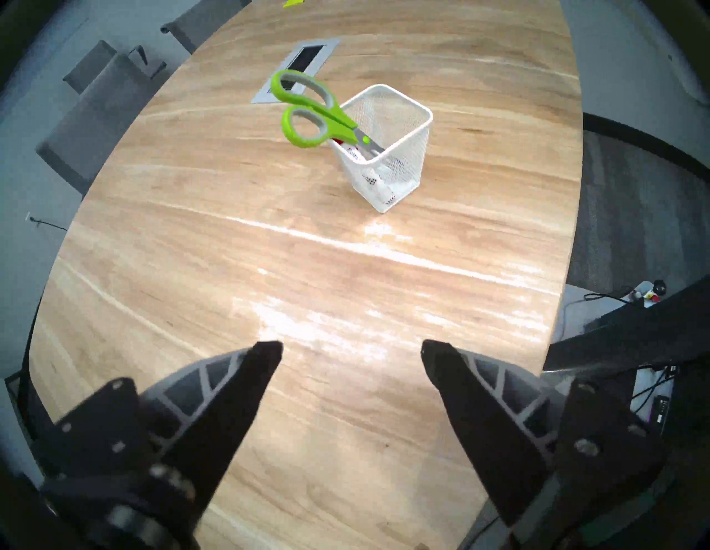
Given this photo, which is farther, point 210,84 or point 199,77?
point 199,77

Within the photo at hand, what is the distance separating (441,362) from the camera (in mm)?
101

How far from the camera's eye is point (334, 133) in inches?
10.29

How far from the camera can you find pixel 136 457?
4.9 centimetres

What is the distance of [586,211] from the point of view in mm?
1011

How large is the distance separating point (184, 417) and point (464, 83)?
556mm

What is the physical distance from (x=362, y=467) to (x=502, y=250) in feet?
0.922

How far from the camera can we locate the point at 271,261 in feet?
1.205

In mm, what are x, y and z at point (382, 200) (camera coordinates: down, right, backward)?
(-88, 36, -326)

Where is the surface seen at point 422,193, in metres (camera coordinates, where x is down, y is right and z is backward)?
(-0.105, 0.093, -0.353)

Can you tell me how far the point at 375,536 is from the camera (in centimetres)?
22.5

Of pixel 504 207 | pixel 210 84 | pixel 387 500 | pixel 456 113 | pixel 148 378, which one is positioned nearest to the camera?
pixel 387 500

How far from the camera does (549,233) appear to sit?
0.296m

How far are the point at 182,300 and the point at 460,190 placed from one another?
16.64 inches

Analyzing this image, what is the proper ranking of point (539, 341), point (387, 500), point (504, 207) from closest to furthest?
point (387, 500)
point (539, 341)
point (504, 207)

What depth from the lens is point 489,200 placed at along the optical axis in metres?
0.328

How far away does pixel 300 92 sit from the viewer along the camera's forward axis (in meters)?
0.500

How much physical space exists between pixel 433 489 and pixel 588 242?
1189 millimetres

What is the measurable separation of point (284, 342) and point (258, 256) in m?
0.132

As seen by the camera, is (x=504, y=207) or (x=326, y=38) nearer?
(x=504, y=207)

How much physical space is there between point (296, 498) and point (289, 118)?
0.377m

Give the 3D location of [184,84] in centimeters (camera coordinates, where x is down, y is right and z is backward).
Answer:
(-55.5, -49.7, -68.0)

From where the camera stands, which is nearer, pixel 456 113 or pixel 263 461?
pixel 263 461
